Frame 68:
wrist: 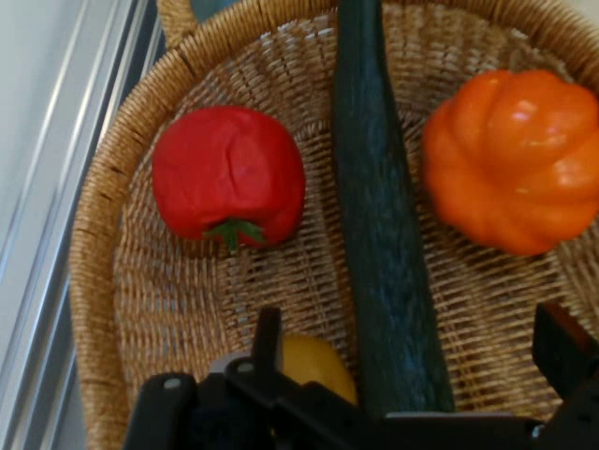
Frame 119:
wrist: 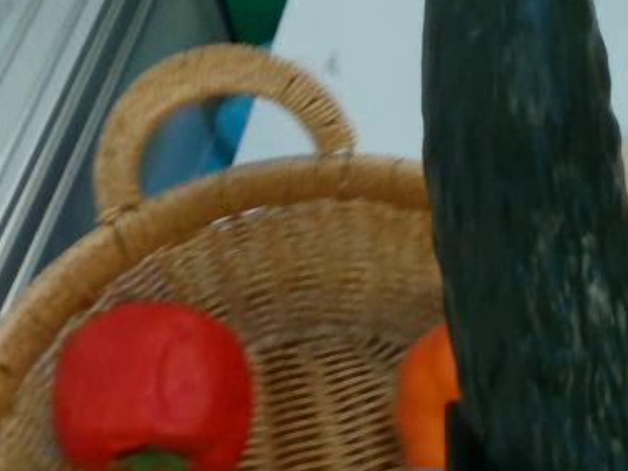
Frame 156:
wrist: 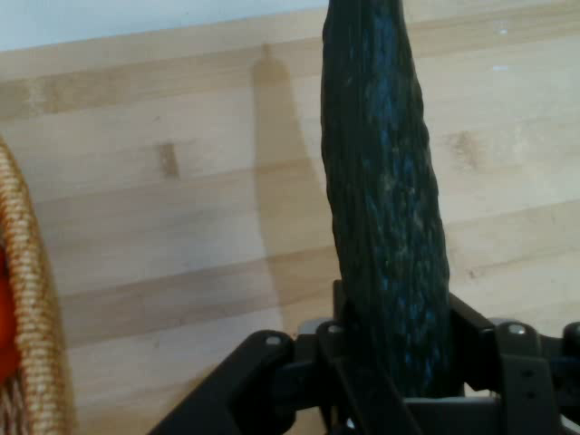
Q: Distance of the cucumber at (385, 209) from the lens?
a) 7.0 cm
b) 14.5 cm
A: b)
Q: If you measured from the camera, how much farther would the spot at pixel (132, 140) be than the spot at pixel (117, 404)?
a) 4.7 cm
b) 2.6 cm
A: a)
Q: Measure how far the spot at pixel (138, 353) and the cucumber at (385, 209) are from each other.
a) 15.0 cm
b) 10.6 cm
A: a)
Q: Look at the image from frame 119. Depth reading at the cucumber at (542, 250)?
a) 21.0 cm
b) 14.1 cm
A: b)
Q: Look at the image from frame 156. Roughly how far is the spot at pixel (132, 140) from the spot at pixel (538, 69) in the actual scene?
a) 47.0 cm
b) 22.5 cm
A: b)
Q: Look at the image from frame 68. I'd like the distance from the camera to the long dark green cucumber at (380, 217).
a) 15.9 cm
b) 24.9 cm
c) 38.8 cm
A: b)
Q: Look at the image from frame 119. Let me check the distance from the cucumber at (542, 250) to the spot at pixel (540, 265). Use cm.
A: 0.2 cm
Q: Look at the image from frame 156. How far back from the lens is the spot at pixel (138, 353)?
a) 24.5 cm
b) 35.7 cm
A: a)
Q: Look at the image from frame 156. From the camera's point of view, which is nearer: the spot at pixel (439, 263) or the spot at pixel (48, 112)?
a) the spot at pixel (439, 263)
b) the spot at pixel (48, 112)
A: a)
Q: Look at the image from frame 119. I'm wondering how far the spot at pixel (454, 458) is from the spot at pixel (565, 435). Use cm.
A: 1.8 cm
